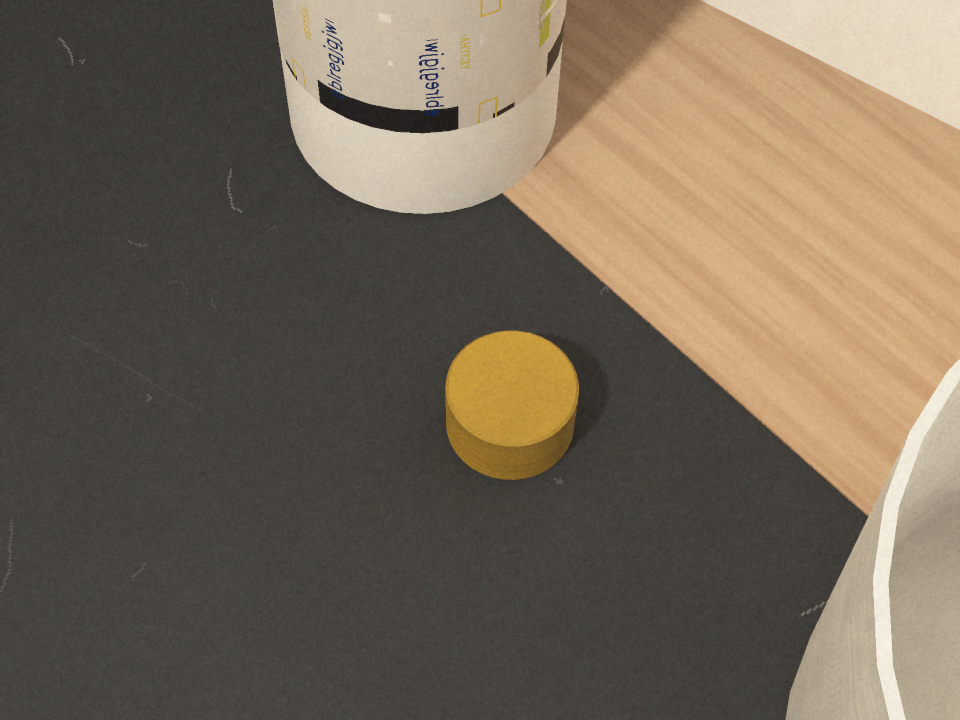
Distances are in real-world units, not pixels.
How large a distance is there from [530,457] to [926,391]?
0.122 meters

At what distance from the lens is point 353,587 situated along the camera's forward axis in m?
0.417

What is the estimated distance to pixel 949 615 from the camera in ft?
1.346

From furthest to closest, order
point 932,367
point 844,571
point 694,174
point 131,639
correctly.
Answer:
point 694,174
point 932,367
point 131,639
point 844,571

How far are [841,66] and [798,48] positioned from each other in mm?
16

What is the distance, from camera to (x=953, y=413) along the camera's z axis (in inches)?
13.55

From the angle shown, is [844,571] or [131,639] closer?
[844,571]

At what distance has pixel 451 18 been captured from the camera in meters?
0.407

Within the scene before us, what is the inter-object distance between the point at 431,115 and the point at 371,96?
18 mm

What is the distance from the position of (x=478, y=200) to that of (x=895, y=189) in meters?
0.134

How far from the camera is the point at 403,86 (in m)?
0.429

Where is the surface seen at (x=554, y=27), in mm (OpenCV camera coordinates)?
(22, -97, 444)

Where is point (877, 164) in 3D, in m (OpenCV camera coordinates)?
(0.129, -0.063, 0.493)

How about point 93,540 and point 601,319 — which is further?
point 601,319

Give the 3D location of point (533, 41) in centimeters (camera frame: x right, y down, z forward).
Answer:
(1.5, -9.1, 43.5)

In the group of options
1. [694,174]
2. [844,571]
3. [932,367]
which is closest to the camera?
[844,571]

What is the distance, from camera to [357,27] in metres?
0.412

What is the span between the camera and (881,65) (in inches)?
19.71

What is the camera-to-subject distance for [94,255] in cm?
47.2

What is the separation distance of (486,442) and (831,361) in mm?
112

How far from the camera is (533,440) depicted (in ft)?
1.366

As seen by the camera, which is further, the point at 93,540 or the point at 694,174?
the point at 694,174

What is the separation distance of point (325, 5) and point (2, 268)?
0.453ft
